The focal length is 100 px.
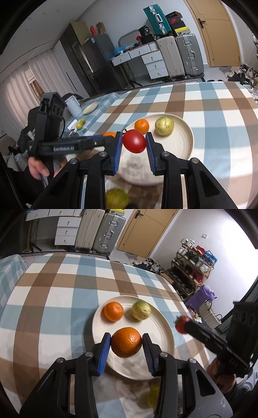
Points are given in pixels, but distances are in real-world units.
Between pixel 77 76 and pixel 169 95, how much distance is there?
124.44 inches

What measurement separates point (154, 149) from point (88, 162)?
61 mm

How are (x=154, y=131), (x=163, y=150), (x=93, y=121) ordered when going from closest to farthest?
(x=163, y=150), (x=154, y=131), (x=93, y=121)

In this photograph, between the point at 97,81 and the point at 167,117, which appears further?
the point at 97,81

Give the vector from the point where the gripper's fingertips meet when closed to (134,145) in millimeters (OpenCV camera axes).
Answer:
(0, 3, -19)

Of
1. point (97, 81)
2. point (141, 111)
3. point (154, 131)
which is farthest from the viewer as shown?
point (97, 81)

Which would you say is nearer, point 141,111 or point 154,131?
point 154,131

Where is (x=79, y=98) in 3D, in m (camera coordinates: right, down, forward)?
(-1.114, -0.269, 1.806)

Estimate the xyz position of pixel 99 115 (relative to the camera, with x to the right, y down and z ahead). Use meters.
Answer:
(-0.296, 0.035, 0.829)

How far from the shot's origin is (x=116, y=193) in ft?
0.42

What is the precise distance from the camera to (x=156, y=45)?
1378 millimetres

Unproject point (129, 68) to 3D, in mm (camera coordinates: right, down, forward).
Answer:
(-92, -1041, 2268)

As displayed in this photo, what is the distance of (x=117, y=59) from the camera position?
1.76 metres

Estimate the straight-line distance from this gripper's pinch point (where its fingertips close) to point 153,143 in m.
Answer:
0.04

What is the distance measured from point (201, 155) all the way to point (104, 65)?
7.376 ft

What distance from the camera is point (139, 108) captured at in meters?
0.41

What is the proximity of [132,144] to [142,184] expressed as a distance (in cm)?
10.3

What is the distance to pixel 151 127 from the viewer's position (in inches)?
11.06

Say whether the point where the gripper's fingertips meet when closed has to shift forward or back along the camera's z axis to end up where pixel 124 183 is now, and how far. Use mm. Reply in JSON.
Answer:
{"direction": "forward", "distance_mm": 50}

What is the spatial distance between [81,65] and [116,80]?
128.1 cm

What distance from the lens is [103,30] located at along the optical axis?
1.79 m

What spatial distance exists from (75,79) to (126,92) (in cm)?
204.7

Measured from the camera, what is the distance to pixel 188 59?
124.4cm

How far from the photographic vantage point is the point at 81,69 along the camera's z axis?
95.48 inches

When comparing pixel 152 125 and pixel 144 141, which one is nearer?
pixel 144 141

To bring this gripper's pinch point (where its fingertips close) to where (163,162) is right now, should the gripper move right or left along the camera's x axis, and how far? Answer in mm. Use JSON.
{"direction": "right", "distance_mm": 23}

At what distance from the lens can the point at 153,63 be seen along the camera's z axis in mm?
1576
